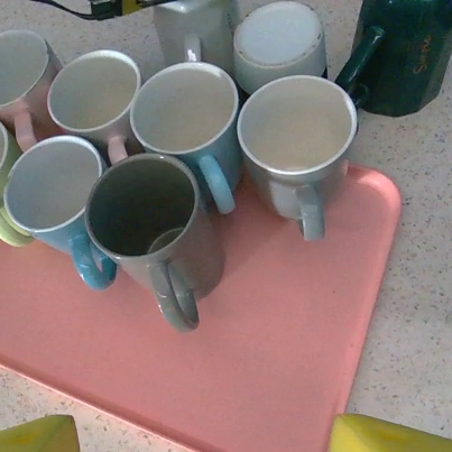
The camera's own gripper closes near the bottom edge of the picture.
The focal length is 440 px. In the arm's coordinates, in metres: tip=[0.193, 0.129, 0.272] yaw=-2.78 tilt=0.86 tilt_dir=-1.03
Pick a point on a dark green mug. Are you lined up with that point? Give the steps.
Dark green mug: at (393, 73)
Going straight down, the gripper lands at: (276, 444)
Gap right in the image ≈ 0.121 m
Gap up in the image ≈ 0.283 m
Image right, in the arm's axes = (cos(yaw), sin(yaw)) = (cos(-2.78), sin(-2.78)) = (-0.935, -0.354)
Image up, in the arm's axes = (-sin(yaw), cos(yaw)) = (0.354, -0.935)
Move = gap right * image right + gap up * image up = 0.121 * (-0.935, -0.354) + 0.283 * (0.354, -0.935) = (-0.013, -0.307) m
Target = tip + move = (0.193, 0.129) + (-0.013, -0.307) = (0.180, -0.178) m
Length of the move = sqrt((-0.013)^2 + (-0.307)^2) = 0.307 m
Lined up (within 0.02 m)? 0.307 >= 0.02, so no
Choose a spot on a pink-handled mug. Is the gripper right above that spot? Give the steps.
Pink-handled mug: at (11, 72)
Going straight down, the gripper lands at: (276, 444)
Gap right in the image ≈ -0.202 m
Gap up in the image ≈ 0.311 m
Image right, in the arm's axes = (cos(yaw), sin(yaw)) = (cos(-2.78), sin(-2.78)) = (-0.935, -0.354)
Image up, in the arm's axes = (-sin(yaw), cos(yaw)) = (0.354, -0.935)
Move = gap right * image right + gap up * image up = -0.202 * (-0.935, -0.354) + 0.311 * (0.354, -0.935) = (0.299, -0.219) m
Target = tip + move = (0.193, 0.129) + (0.299, -0.219) = (0.492, -0.090) m
Length of the move = sqrt(0.299^2 + (-0.219)^2) = 0.371 m
Lined up (within 0.02 m)? 0.371 >= 0.02, so no
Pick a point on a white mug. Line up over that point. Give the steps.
White mug: at (278, 42)
Going straight down, the gripper lands at: (276, 444)
Gap right in the image ≈ 0.030 m
Gap up in the image ≈ 0.283 m
Image right, in the arm's axes = (cos(yaw), sin(yaw)) = (cos(-2.78), sin(-2.78)) = (-0.935, -0.354)
Image up, in the arm's axes = (-sin(yaw), cos(yaw)) = (0.354, -0.935)
Move = gap right * image right + gap up * image up = 0.030 * (-0.935, -0.354) + 0.283 * (0.354, -0.935) = (0.072, -0.275) m
Target = tip + move = (0.193, 0.129) + (0.072, -0.275) = (0.265, -0.146) m
Length of the move = sqrt(0.072^2 + (-0.275)^2) = 0.284 m
Lined up already (within 0.02 m)? 0.284 >= 0.02, so no
